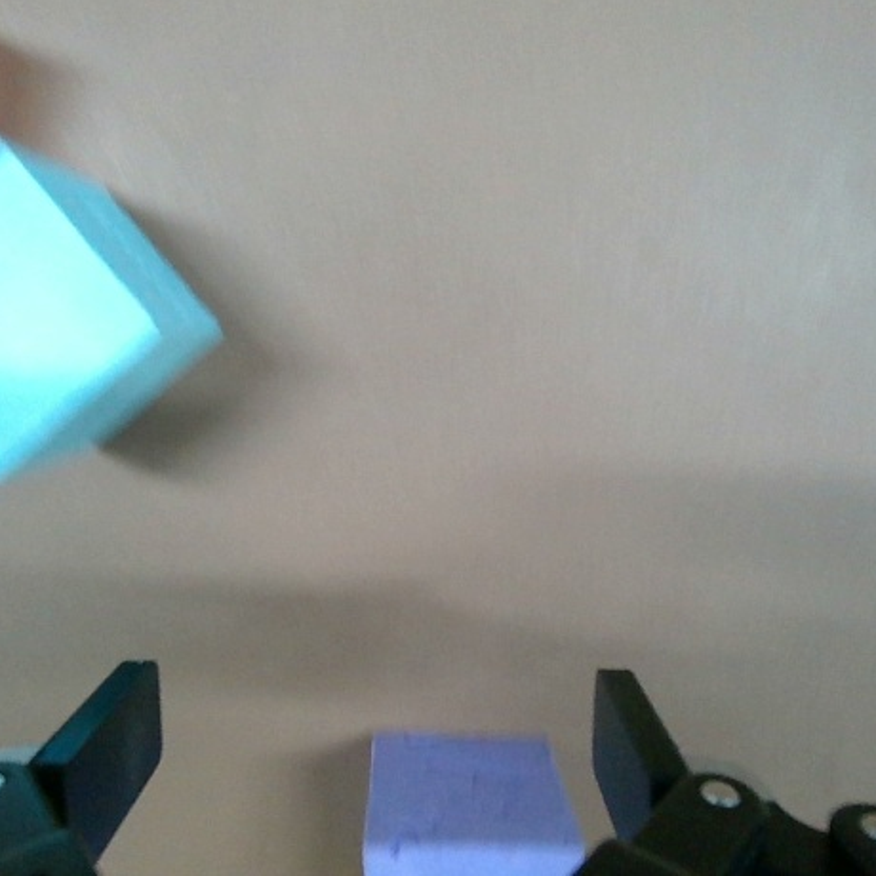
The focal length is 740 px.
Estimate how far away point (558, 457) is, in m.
0.246
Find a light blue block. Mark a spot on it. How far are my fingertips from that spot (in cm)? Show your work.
Where the fingertips would meet: at (378, 706), depth ~ 16.4 cm
Light blue block: at (459, 804), depth ~ 22.2 cm
Ahead = object depth - fingertip depth = 22.2 - 16.4 = 5.8 cm
Right of the fingertips ~ 2.1 cm
Down from the fingertips ~ 5.2 cm
Straight-line distance = sqrt(ahead**2 + right**2 + down**2) = sqrt(5.8**2 + 2.1**2 + 5.2**2) = 8.1 cm
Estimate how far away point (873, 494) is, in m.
0.247
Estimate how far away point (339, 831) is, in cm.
26.4
